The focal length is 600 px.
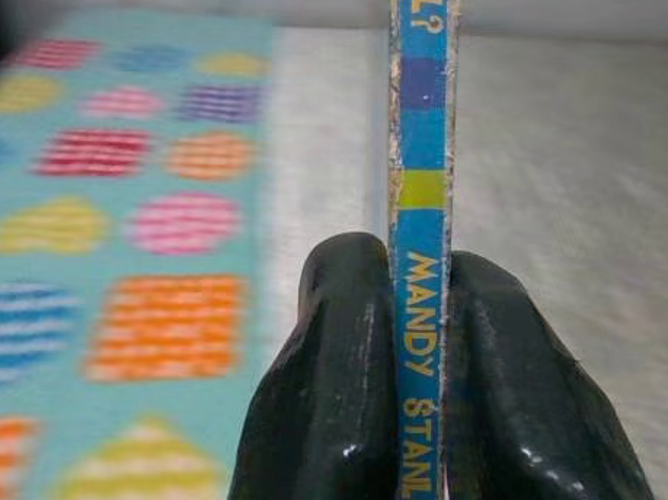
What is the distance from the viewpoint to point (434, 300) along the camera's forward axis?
7.6 centimetres

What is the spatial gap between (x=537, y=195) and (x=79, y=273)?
592 mm

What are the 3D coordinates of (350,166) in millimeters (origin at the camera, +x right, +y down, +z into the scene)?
(25, -121, 856)

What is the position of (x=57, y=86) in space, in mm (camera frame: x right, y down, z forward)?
(-454, -270, 997)

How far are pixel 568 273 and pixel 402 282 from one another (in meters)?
0.67

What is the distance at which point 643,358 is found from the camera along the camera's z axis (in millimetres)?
587

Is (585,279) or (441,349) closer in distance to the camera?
(441,349)

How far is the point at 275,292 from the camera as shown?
646 millimetres

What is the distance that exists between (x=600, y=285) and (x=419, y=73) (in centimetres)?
67.1

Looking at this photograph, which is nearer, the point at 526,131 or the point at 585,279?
the point at 585,279

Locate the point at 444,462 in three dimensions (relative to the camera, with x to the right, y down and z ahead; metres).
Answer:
(0.015, 0.028, 0.078)

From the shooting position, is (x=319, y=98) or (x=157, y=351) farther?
(x=319, y=98)

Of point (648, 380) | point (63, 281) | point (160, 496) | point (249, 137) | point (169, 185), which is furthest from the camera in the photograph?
point (249, 137)

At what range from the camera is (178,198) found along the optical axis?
0.78 m

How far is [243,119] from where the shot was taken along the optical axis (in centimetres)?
94.5

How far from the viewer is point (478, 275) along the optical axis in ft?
0.26

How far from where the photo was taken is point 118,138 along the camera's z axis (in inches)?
34.64

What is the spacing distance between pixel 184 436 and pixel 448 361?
0.47 m

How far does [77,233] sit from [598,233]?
64.7 centimetres

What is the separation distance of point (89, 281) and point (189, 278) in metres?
0.10

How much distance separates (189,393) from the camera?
540 millimetres

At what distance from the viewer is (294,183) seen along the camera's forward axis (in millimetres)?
815

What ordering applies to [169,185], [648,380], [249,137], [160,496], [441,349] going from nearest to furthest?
[441,349]
[160,496]
[648,380]
[169,185]
[249,137]
